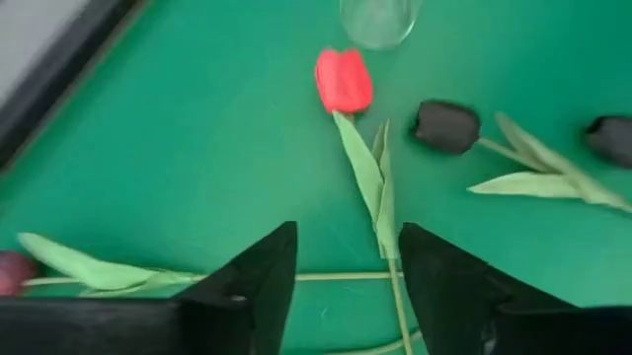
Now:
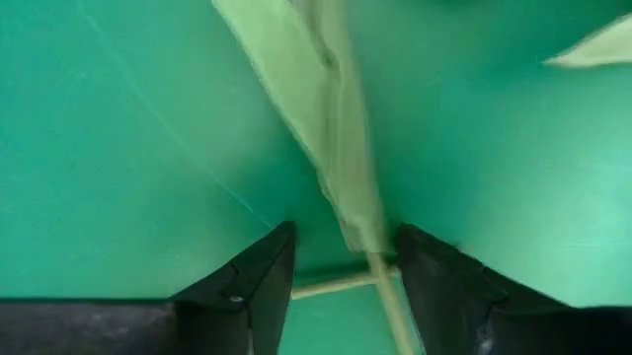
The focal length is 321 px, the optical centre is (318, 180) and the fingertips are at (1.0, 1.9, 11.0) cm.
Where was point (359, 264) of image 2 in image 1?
[384, 267]
